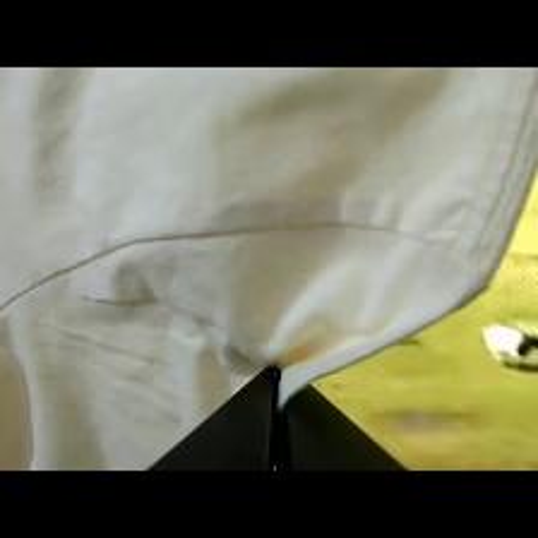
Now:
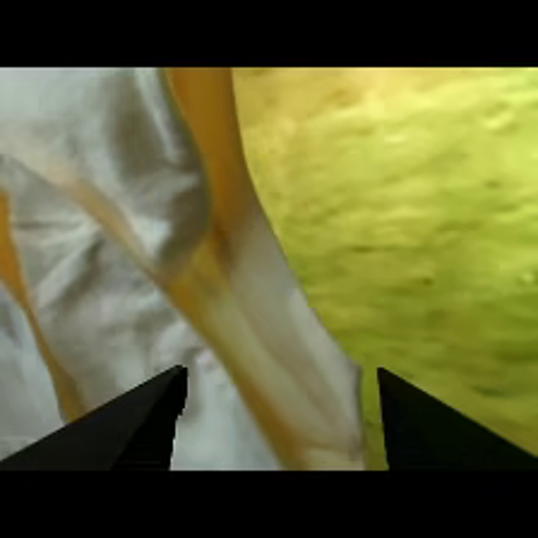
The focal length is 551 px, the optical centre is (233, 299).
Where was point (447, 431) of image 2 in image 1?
on the gripper
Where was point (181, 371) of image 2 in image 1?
on the gripper
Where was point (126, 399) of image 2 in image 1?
on the gripper
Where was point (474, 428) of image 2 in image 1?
on the gripper
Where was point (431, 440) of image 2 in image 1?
on the gripper
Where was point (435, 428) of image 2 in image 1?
on the gripper
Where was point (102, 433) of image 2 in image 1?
on the gripper
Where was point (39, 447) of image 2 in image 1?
on the gripper
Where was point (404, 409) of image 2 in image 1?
on the gripper
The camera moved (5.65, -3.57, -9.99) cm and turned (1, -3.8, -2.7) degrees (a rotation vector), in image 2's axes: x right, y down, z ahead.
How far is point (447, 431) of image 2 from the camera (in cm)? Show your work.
Same point in image 1: it moves with the camera, so can't triangulate
Depth by eye ≈ 12.0 cm
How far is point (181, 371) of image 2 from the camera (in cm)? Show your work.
Same point in image 1: it moves with the camera, so can't triangulate
Depth by eye ≈ 16.3 cm
